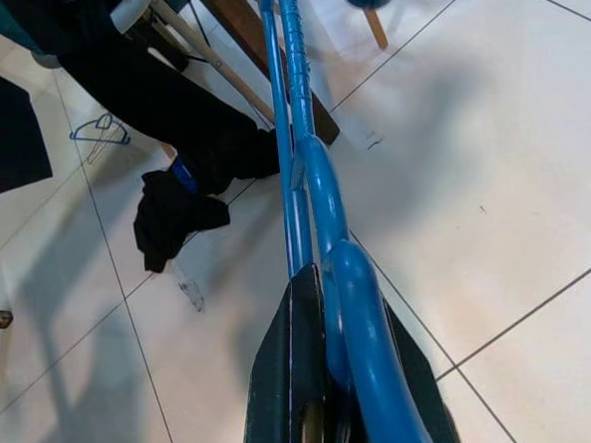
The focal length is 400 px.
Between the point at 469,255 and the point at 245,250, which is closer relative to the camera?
the point at 469,255

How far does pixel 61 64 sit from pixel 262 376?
88.7cm

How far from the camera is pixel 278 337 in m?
0.076

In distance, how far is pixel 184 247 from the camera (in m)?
1.022

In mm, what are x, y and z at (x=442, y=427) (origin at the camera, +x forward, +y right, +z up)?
(62, 23, -32)

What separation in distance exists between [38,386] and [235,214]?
0.767m

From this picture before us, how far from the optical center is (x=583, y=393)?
0.594 m

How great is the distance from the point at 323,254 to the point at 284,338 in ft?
0.057

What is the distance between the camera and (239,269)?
926 millimetres

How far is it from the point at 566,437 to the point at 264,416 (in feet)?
2.368

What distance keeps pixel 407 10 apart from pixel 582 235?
0.615 m

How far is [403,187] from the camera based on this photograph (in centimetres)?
81.5

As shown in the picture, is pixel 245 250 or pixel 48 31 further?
pixel 245 250

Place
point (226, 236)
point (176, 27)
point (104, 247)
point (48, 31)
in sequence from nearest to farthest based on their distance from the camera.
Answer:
1. point (48, 31)
2. point (176, 27)
3. point (226, 236)
4. point (104, 247)

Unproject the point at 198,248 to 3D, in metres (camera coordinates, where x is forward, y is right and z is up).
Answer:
(0.999, -0.242, -0.066)

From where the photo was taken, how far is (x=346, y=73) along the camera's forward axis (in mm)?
939

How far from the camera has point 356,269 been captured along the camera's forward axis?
0.219 feet

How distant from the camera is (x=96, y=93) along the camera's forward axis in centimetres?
81.2

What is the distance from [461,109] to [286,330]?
33.26 inches

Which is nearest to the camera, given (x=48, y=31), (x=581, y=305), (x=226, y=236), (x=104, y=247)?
(x=48, y=31)

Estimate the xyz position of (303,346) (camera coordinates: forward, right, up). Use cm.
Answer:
(7.3, 0.2, -2.3)

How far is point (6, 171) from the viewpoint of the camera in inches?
17.49
